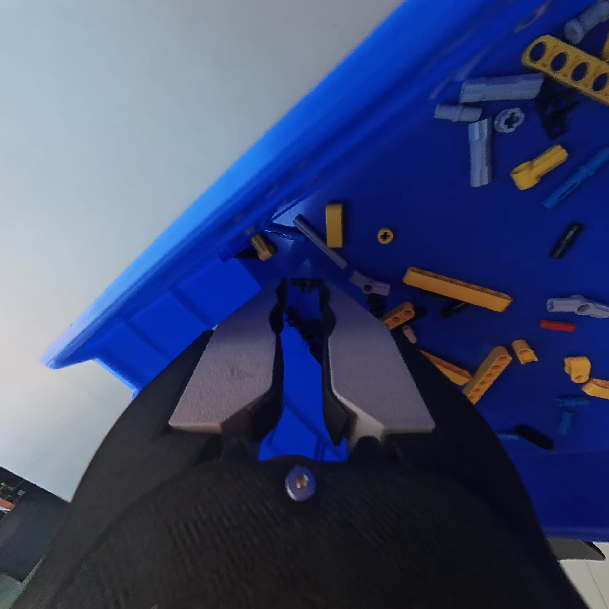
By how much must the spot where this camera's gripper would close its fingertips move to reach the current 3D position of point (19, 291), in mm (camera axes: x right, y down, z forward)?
(-274, 2, 94)

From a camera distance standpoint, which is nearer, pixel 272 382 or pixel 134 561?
pixel 134 561

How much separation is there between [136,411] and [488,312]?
0.559 feet

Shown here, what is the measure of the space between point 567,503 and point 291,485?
0.25 m

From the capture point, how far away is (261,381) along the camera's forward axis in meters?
0.07

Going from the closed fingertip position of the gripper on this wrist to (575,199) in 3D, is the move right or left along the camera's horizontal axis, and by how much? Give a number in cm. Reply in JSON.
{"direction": "right", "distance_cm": 11.5}

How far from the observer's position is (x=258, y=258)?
0.508ft

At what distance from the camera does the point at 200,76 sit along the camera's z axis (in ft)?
0.39

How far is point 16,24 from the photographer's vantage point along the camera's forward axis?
12.2 centimetres

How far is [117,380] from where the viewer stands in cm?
30.5

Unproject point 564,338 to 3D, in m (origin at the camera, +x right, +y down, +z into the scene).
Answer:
(0.147, 0.019, 0.144)

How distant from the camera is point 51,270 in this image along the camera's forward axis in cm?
21.8

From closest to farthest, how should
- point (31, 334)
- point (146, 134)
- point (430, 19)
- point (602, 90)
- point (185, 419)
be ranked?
1. point (430, 19)
2. point (185, 419)
3. point (602, 90)
4. point (146, 134)
5. point (31, 334)

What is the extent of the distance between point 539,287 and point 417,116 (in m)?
0.10

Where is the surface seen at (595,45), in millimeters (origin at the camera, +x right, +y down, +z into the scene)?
(97, -86, 85)

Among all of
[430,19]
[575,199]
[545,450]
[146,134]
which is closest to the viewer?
[430,19]

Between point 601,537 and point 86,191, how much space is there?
1.313ft

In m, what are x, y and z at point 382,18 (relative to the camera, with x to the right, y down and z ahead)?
(0.029, -0.106, 0.094)

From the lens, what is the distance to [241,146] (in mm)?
130

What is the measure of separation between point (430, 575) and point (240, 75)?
169 millimetres

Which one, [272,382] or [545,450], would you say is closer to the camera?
[272,382]

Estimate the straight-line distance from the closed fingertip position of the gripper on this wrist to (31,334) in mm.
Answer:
345

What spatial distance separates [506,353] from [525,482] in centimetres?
13.0

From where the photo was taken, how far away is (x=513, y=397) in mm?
178

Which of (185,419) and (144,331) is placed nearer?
(185,419)

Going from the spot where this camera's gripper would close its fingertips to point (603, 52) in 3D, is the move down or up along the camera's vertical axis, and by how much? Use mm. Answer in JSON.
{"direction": "up", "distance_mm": 69}

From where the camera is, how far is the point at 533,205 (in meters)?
0.11
